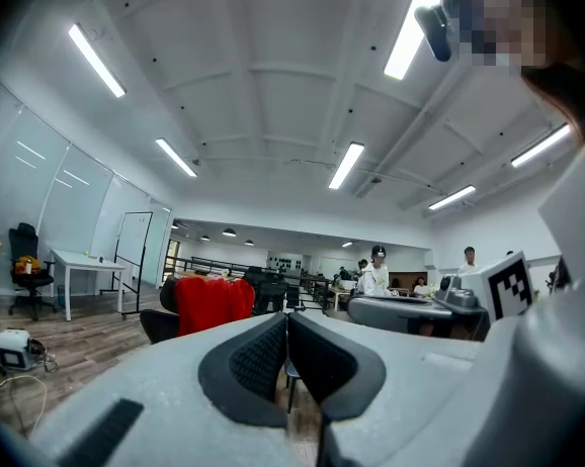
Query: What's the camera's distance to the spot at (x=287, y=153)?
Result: 357 cm
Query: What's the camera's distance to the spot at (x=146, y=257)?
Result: 319 cm
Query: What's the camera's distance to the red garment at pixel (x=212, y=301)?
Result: 40 cm
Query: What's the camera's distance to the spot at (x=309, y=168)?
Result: 401 cm
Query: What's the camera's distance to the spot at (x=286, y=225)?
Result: 425 cm
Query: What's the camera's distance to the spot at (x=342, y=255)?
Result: 584 cm
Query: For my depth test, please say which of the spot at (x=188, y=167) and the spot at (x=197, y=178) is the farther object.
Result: The spot at (x=197, y=178)
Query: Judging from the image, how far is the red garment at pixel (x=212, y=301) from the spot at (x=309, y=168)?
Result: 419 cm
